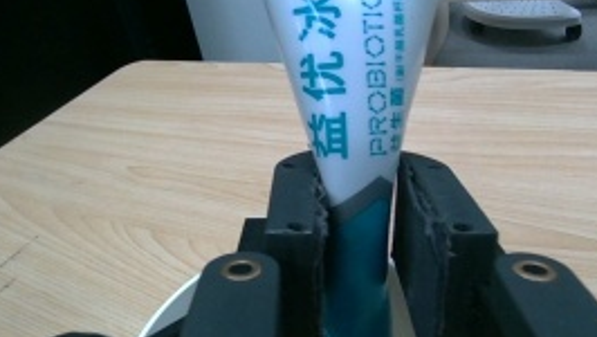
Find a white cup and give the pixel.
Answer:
[173,315]

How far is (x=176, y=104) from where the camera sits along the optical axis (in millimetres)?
455

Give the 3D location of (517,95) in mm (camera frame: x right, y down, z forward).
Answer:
(161, -54, 351)

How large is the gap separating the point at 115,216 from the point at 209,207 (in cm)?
6.7

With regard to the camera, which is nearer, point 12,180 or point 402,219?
point 402,219

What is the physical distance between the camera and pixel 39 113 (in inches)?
55.66

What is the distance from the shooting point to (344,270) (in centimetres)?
9.1

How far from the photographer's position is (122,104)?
1.573ft

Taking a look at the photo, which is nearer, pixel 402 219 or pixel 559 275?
pixel 559 275

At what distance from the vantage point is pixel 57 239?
0.325 m

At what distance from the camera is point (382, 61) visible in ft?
0.264

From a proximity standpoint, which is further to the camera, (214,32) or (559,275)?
(214,32)

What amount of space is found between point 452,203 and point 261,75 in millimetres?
405

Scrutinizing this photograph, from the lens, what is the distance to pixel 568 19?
164.0 cm

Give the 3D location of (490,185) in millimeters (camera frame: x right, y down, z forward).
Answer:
(112, 10, 280)

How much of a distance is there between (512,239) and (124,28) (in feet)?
4.525

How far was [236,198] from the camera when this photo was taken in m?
0.320

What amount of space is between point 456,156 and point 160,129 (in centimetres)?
24.6
